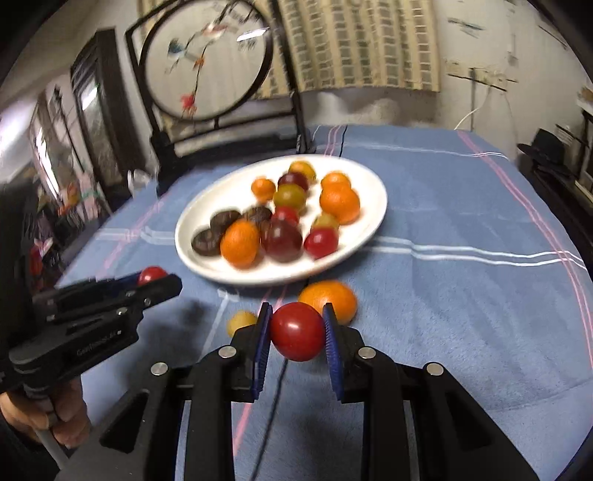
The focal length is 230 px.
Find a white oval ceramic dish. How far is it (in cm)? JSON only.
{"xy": [231, 192], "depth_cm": 33.6}
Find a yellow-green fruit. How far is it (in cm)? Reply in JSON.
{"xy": [244, 318], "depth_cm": 16.7}
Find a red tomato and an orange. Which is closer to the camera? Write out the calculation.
Red tomato: at (297, 329), depth ~ 10.2 cm
Orange: at (322, 293), depth ~ 15.4 cm
Compare the depths: 10.2 < 15.4
Closer: red tomato
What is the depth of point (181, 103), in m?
0.35
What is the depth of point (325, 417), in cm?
11.9
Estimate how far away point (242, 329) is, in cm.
9.6
